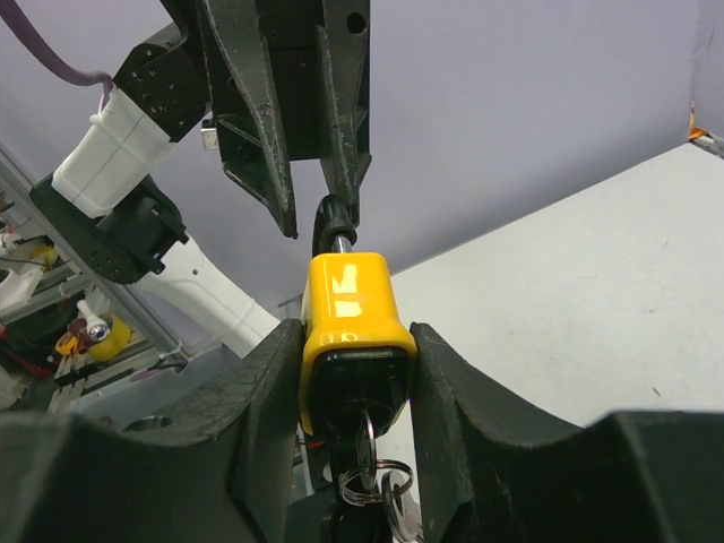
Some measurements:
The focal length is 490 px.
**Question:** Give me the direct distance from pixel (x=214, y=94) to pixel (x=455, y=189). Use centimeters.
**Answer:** 69

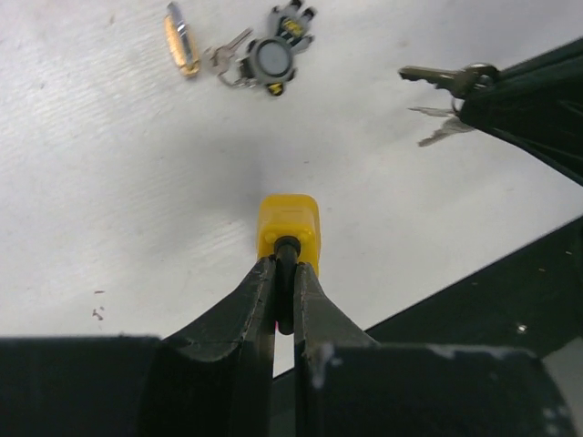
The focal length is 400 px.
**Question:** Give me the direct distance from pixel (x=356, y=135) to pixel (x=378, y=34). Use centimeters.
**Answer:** 7

